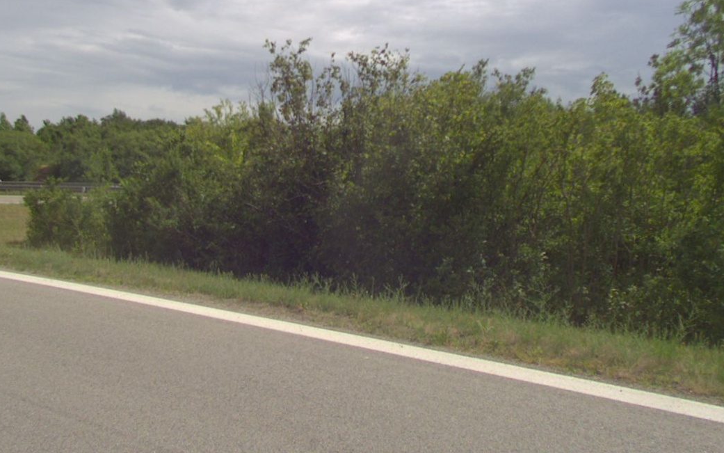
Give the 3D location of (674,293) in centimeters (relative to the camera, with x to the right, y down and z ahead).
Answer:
(440, 91, 1058)

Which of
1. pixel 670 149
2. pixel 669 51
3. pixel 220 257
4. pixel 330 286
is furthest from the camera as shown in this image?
pixel 669 51

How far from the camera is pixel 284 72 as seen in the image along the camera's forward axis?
13761mm

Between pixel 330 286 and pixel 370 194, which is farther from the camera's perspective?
pixel 370 194

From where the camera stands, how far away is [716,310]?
10574 millimetres

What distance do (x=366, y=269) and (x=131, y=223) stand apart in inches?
350

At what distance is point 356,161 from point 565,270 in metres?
4.41

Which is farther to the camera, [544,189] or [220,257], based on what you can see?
[220,257]

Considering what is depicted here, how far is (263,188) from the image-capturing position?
1380 cm

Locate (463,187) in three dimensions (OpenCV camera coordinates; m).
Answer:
(1.86, -0.73, 13.24)

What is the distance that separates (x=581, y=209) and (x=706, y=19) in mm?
8132

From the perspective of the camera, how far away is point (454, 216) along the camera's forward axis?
12331 millimetres

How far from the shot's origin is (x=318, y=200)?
14.1 metres

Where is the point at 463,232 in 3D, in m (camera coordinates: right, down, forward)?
(1.72, 0.08, 12.29)

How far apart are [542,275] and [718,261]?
8.43 feet

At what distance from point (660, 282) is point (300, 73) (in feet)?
27.0

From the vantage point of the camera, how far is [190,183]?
1637 centimetres

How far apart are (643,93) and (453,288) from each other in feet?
28.7

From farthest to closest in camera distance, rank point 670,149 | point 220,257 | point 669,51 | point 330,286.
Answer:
point 669,51, point 220,257, point 330,286, point 670,149

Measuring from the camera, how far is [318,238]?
1382 cm

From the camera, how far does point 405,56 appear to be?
517 inches

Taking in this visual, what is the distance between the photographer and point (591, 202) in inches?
501
